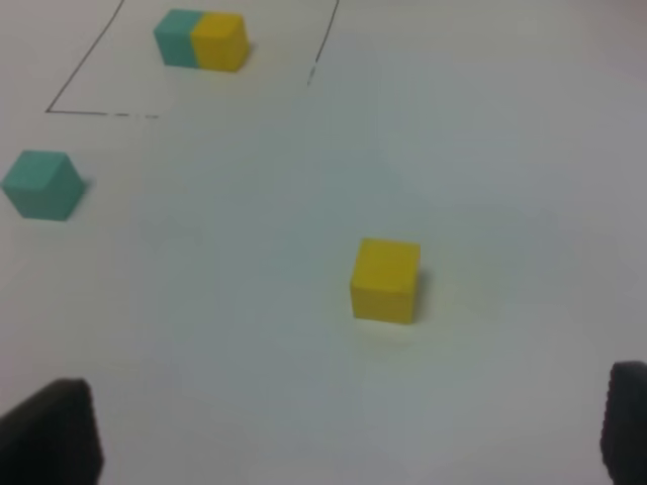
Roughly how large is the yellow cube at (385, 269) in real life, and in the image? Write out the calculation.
Real span ≈ 5.3 cm
Edge pixels: (380, 320), (389, 240)
Apparent span = sqrt((389 - 380)^2 + (320 - 240)^2) = 81 px
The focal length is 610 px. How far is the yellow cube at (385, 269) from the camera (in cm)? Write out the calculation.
Distance = focal length * real span / apparent span = 610 * 5.3 / 81 = 39.9 cm
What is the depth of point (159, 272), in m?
0.45
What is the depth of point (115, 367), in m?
0.41
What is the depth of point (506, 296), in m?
0.41
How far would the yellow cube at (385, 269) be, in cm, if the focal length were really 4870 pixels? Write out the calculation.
Distance = focal length * real span / apparent span = 4870 * 5.3 / 81 = 318.7 cm
